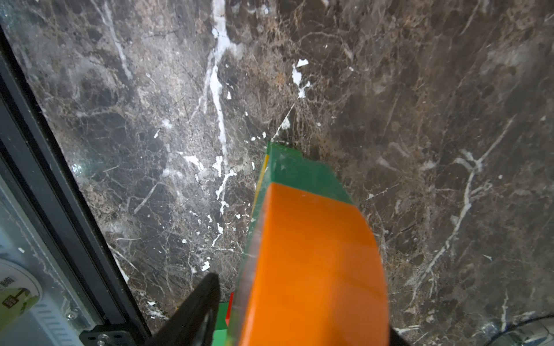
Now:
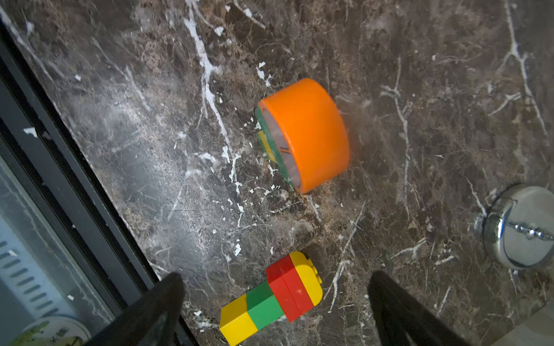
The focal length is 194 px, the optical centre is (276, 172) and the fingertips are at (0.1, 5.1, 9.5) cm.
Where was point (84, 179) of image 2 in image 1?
[40, 137]
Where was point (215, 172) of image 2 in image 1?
[199, 182]
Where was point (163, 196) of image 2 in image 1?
[132, 187]
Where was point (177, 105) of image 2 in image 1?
[167, 82]
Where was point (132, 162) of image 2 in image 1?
[100, 136]
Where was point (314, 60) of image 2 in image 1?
[383, 81]
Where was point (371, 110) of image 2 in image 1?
[429, 176]
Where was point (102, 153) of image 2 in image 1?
[64, 114]
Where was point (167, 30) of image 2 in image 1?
out of view
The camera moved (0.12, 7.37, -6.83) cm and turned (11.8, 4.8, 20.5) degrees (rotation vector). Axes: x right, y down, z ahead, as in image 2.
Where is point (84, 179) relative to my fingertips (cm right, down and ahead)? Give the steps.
Same point in image 1: (40, 137)
Lens distortion: small
With the camera's turn undone = (40, 137) rotated by (-11.8, -4.8, -20.5) degrees = (-3, 275)
Parallax in y = 275 − 179 = 96 px
Pixels from centre = 275 − 172 = 103 px
Depth = (focal length × move down − pixels from centre × move ahead) / parallax = (194 × 7.37 − 103 × (-6.83)) / 96 = (1429.78 − (-703.49)) / 96 = 2133.27 / 96 = 22.2 cm
Right of the camera = (x − centre x) × depth / focal length = (84 − 276) × 22.2 / 194 = -22.0 cm
Down from the camera = (y − centre y) × depth / focal length = (179 − 172) × 22.2 / 194 = 0.8 cm
From the fingertips = (right, down, depth) − fingertips = (-22.0, 0.8, 22.2) − (0.1, 5.1, 9.5) = (-22.1, -4.3, 12.7) cm
Is that point where the fingertips would close? no
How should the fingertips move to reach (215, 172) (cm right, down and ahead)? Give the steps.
Same point in image 1: (199, 182)
Lens distortion: small
With the camera's turn undone = (199, 182) rotated by (-11.8, -4.8, -20.5) degrees = (192, 256)
Parallax in y = 256 − 172 = 84 px
Pixels from centre = 256 − 172 = 84 px
Depth = (focal length × move down − pixels from centre × move ahead) / parallax = (194 × 7.37 − 84 × (-6.83)) / 84 = (1429.78 − (-573.72)) / 84 = 2003.5 / 84 = 23.9 cm
Right of the camera = (x − centre x) × depth / focal length = (215 − 276) × 23.9 / 194 = -7.5 cm
Down from the camera = (y − centre y) × depth / focal length = (172 − 172) × 23.9 / 194 = 0.0 cm
From the fingertips = (right, down, depth) − fingertips = (-7.5, 0.0, 23.9) − (0.1, 5.1, 9.5) = (-7.6, -5.1, 14.4) cm
Is that point where the fingertips would close? no
